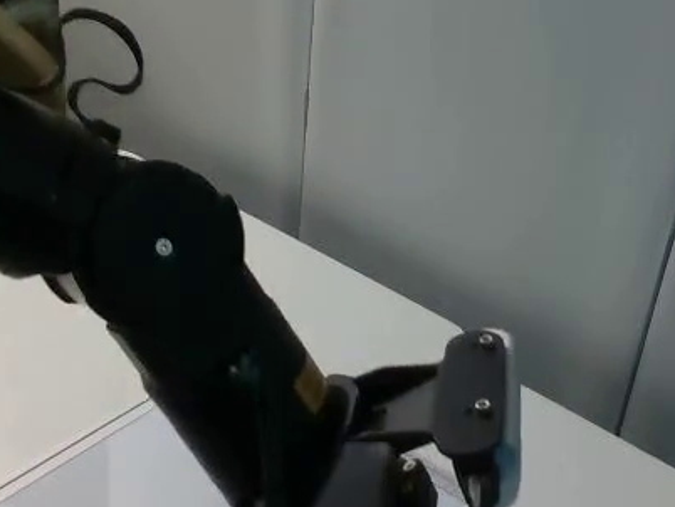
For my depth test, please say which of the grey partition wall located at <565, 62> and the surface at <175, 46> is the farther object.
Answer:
surface at <175, 46>
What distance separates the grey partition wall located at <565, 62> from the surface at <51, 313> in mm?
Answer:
466
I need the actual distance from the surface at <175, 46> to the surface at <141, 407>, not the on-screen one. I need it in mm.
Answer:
482
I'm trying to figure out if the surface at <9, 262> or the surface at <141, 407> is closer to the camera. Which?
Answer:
surface at <9, 262>
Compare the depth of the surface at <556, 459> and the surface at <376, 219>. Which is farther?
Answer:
surface at <376, 219>
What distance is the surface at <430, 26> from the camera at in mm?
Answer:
871
